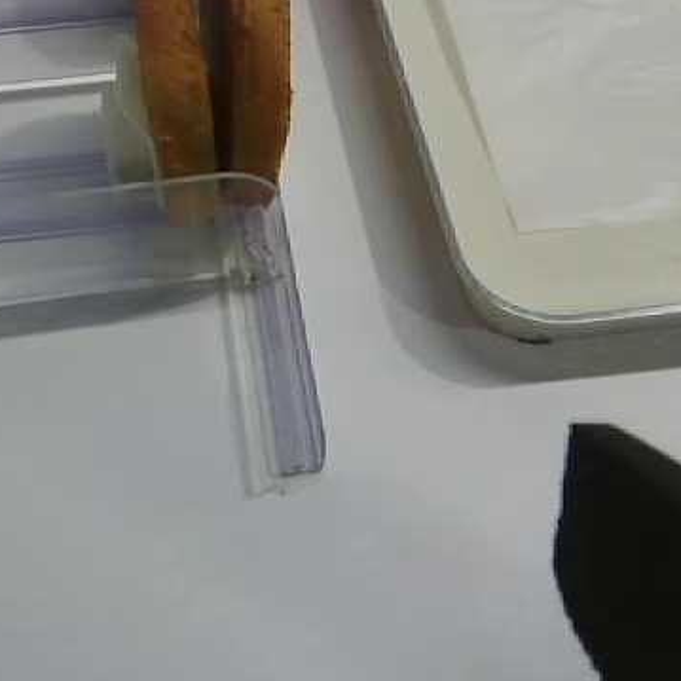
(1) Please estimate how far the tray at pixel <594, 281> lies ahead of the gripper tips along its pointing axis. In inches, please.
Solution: 7.9
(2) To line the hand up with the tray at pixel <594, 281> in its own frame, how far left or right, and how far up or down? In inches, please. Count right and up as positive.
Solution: 5.3, -2.0
